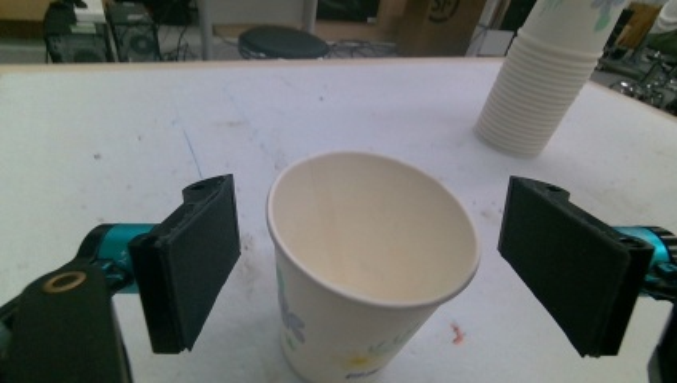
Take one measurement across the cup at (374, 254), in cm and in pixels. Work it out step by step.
True size: about 8.2 cm
Edge pixels: (363, 152), (387, 363)
Size in the image = sqrt((387 - 363)^2 + (363 - 152)^2) = 212 px
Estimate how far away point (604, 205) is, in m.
0.299
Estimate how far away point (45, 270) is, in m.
0.166
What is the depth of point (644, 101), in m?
2.663
